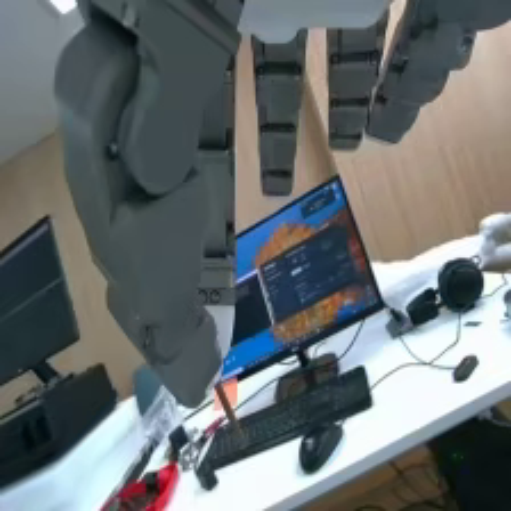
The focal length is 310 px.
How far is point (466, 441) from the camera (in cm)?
83.9
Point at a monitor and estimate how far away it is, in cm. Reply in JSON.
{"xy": [304, 274], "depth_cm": 93.7}
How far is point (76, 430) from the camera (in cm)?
97.0
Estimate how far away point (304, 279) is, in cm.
93.7
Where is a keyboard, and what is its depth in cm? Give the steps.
Location: (347, 395)
Edges: (205, 455), (369, 385)
Size in the image = sqrt((369 - 205)**2 + (455 - 385)**2) = 178 px
Real size ~ 43.9 cm
Depth = focal length * real size / size in the image = 310 * 43.9 / 178 = 76.5 cm
